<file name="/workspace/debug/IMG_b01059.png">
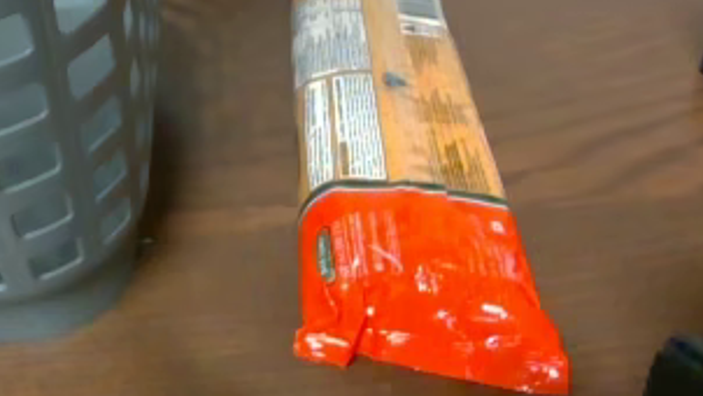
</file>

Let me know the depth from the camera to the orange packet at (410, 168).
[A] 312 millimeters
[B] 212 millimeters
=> A
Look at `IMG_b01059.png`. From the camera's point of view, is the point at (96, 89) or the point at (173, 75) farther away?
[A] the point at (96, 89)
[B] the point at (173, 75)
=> B
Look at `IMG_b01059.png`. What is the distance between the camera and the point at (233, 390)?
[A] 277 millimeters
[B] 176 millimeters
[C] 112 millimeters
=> A
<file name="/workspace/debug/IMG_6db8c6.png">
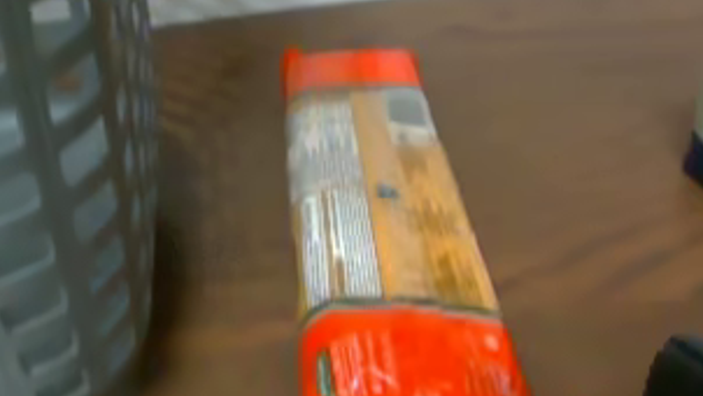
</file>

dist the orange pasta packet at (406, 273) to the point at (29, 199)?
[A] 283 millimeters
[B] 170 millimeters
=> B
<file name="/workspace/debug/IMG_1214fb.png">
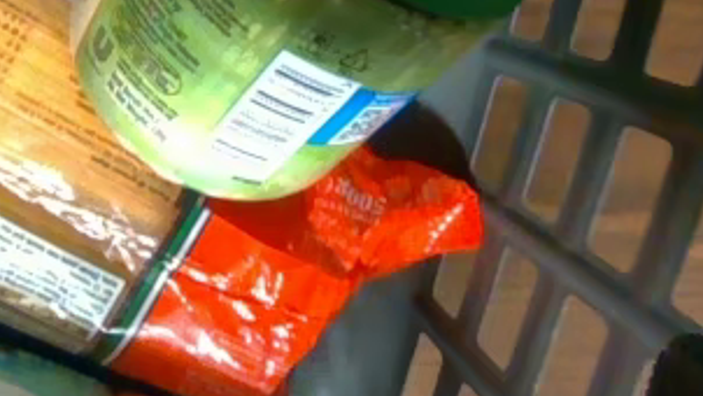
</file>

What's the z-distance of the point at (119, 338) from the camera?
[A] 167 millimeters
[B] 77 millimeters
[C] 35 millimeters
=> A
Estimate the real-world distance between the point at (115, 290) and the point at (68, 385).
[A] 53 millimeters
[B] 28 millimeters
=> B
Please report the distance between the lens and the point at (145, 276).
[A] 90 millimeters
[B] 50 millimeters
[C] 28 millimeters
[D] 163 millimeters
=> D
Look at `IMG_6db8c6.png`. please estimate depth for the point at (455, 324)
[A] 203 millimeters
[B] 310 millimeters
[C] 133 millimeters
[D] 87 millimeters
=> B
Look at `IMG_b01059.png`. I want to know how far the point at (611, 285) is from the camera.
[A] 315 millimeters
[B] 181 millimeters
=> A
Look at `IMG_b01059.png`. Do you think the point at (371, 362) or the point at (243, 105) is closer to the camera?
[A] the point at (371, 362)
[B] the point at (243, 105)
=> A
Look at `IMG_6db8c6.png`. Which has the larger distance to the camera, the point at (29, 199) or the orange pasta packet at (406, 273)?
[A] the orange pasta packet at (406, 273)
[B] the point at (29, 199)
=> A
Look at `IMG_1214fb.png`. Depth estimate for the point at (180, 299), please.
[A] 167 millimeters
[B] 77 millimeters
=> A
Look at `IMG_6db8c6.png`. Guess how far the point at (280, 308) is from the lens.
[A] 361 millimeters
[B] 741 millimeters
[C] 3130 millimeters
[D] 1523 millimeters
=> A
